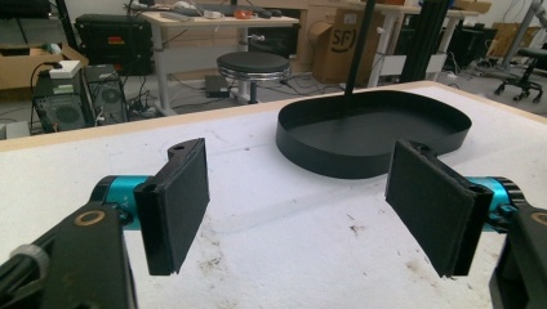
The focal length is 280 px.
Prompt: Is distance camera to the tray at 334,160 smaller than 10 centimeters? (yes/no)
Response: No

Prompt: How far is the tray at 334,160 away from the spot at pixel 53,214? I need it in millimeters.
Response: About 254 millimeters

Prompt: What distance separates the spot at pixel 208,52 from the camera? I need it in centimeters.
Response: About 176.2 centimeters

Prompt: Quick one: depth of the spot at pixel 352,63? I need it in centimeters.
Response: About 40.2 centimeters

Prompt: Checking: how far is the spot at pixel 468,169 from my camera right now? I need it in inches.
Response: About 13.2 inches

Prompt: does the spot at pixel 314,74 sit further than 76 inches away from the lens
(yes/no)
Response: Yes

